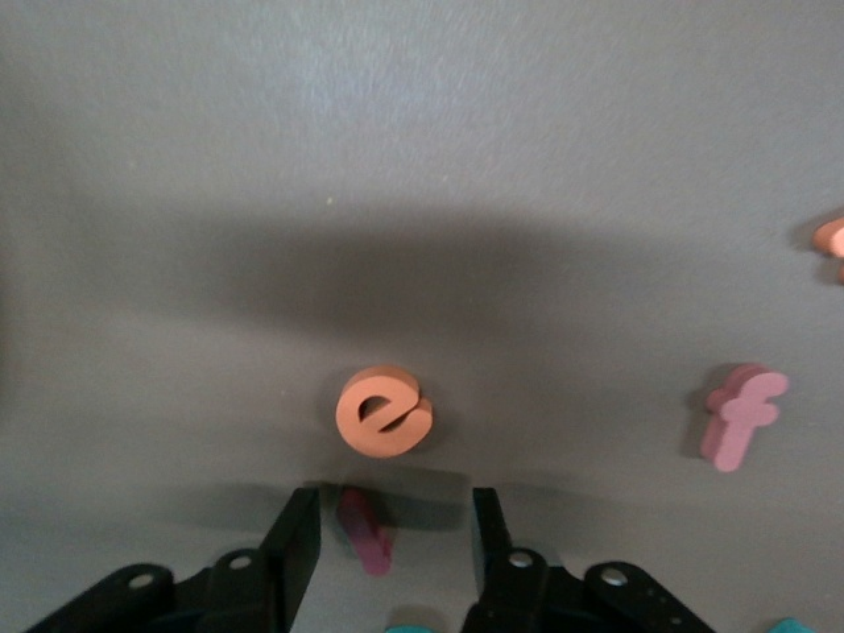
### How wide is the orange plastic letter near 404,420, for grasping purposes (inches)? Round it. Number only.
1

